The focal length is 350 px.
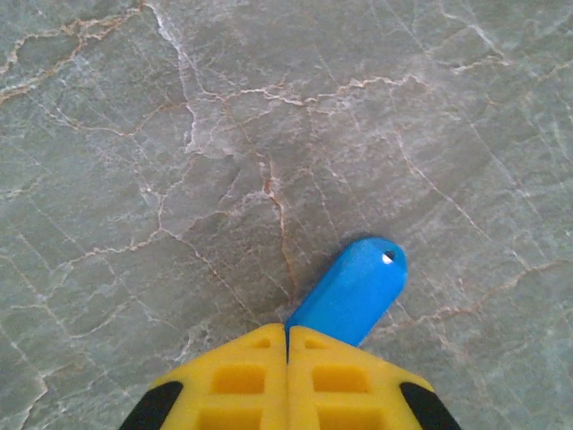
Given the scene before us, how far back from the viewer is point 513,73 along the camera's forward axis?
9.6cm

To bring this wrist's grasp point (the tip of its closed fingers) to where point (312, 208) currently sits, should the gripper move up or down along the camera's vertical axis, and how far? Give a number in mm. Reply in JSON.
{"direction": "up", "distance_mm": 36}

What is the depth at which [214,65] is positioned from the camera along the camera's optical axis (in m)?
0.09

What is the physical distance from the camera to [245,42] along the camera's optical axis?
0.305 ft

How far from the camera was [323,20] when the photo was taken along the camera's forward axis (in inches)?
3.66

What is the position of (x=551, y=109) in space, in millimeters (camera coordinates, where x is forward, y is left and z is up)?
(98, -74, 29)

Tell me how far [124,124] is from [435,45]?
3.43 inches

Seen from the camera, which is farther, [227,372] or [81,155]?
[81,155]

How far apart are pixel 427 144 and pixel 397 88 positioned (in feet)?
0.06

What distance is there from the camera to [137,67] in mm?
92

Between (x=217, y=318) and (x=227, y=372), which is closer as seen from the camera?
(x=227, y=372)

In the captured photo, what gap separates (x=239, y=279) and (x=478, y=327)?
73mm

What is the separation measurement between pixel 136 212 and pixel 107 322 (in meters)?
0.03

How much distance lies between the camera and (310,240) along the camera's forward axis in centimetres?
10.0

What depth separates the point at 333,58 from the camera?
94 mm

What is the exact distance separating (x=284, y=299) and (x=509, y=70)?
0.09 meters

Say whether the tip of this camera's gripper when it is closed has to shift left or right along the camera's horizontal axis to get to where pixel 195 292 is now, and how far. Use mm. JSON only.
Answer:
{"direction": "left", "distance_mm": 27}

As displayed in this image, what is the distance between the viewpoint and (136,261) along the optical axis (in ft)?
0.32

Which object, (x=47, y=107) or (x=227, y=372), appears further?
(x=47, y=107)

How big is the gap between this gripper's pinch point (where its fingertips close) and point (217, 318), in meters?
0.02

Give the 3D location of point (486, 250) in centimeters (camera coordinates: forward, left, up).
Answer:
(10.2, -5.8, -1.1)

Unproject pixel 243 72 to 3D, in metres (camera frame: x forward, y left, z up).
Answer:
(0.094, 0.012, 0.038)

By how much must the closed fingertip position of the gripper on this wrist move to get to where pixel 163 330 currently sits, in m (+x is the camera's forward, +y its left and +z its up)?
(0.008, 0.037, 0.001)

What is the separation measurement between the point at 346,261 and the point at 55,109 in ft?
0.29

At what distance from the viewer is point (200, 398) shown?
2.38 inches
